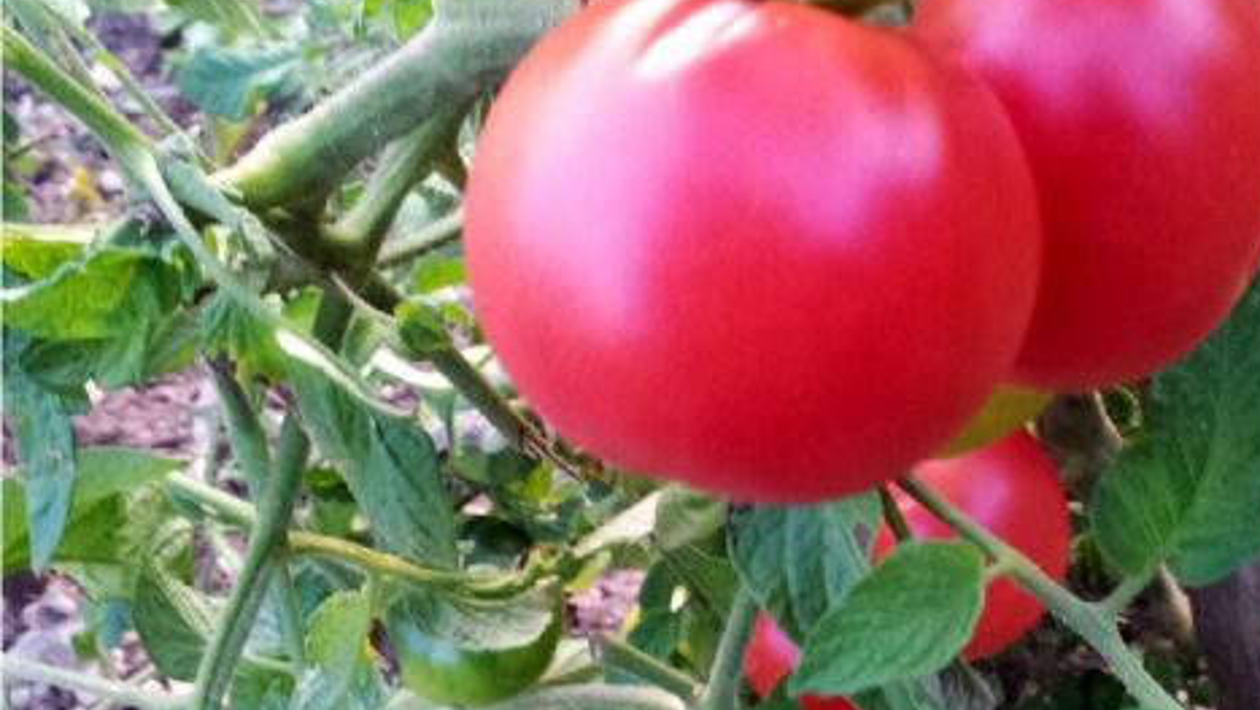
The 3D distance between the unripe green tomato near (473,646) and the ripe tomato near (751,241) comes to 18.0 cm.
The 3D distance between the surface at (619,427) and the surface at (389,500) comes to 10.0 cm.
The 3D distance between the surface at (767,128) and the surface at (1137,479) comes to 13.8 cm.
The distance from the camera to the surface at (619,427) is 38.6 cm.
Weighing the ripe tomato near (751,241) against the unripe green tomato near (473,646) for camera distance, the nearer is the ripe tomato.
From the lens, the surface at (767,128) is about 37.2 cm away.
